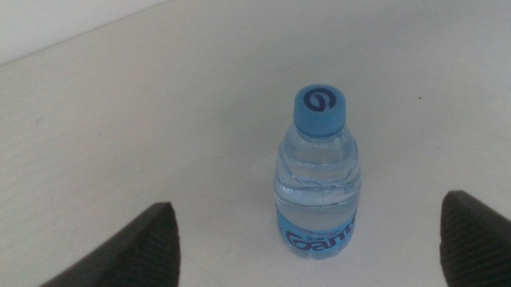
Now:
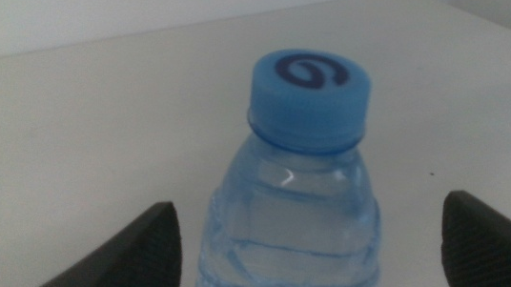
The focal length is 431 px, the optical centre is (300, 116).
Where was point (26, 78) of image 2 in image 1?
[121, 47]
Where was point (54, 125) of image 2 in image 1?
[154, 85]
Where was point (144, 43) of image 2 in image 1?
[197, 1]
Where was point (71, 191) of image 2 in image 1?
[180, 133]
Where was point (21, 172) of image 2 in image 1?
[145, 123]
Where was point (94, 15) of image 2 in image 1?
out of view
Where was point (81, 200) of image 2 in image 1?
[188, 139]
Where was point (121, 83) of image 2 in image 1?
[189, 43]
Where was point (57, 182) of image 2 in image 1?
[170, 128]
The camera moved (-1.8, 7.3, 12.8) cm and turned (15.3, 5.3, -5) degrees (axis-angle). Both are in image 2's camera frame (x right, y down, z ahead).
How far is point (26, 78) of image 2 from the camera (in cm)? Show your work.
Match in image 1: (121, 47)
Lens distortion: small
Without the rotation = (121, 47) rotated by (-15.3, -5.3, 5) degrees = (77, 145)
Disparity in y = 145 - 78 = 67 px
Pixels from centre = 145 - 116 = 29 px
Depth = (focal length * move down - pixels from centre * move ahead) / disparity = (431 * 7.3 - 29 * 12.8) / 67 = (3146.3 - 371.2) / 67 = 2775.1 / 67 = 41.4 cm
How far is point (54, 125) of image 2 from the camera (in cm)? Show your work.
Match in image 1: (154, 85)
Lens distortion: small
Without the rotation = (154, 85) rotated by (-15.3, -5.3, 5) degrees = (104, 187)
Disparity in y = 187 - 125 = 62 px
Pixels from centre = 187 - 116 = 71 px
Depth = (focal length * move down - pixels from centre * move ahead) / disparity = (431 * 7.3 - 71 * 12.8) / 62 = (3146.3 - 908.8) / 62 = 2237.5 / 62 = 36.1 cm
